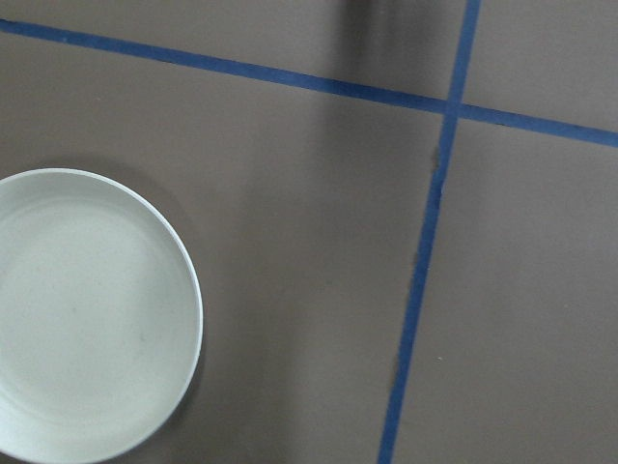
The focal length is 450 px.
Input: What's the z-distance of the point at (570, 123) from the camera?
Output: 12.4 in, roughly.
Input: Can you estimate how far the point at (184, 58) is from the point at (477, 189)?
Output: Approximately 9.1 in.
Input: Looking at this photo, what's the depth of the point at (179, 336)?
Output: 12.6 in or so.
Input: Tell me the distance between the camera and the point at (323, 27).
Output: Roughly 12.7 in.
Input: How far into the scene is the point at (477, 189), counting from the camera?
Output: Around 12.5 in.
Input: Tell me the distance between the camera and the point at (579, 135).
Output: Approximately 12.4 in.
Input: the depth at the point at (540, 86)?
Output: Somewhere near 12.4 in.
